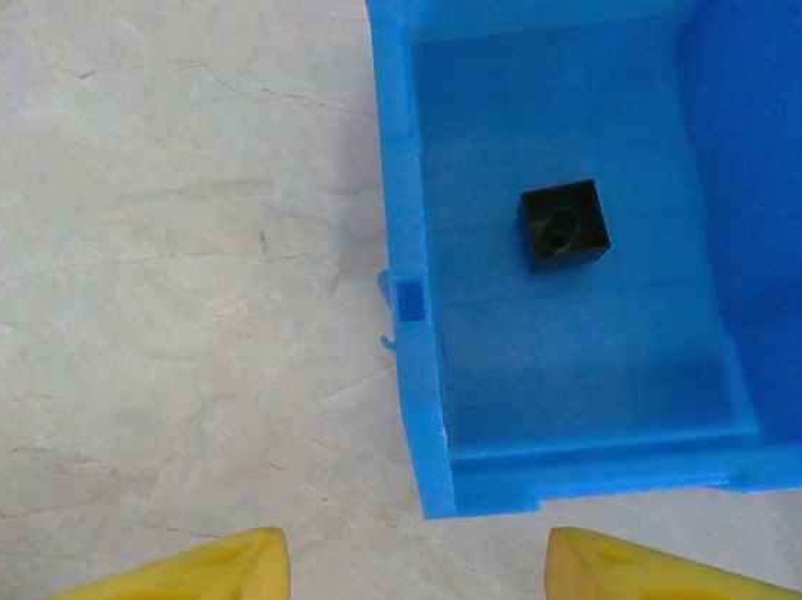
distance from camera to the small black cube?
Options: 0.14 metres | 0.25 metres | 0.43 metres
0.25 metres
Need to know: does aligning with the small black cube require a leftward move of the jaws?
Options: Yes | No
No
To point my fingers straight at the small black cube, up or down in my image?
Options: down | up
up
